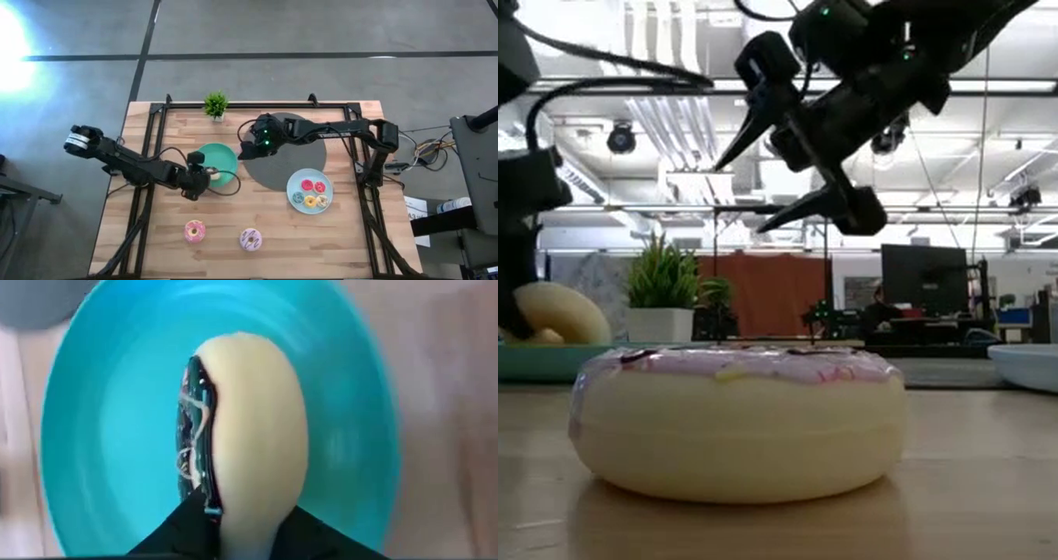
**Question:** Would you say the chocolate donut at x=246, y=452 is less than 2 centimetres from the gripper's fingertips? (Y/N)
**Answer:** N

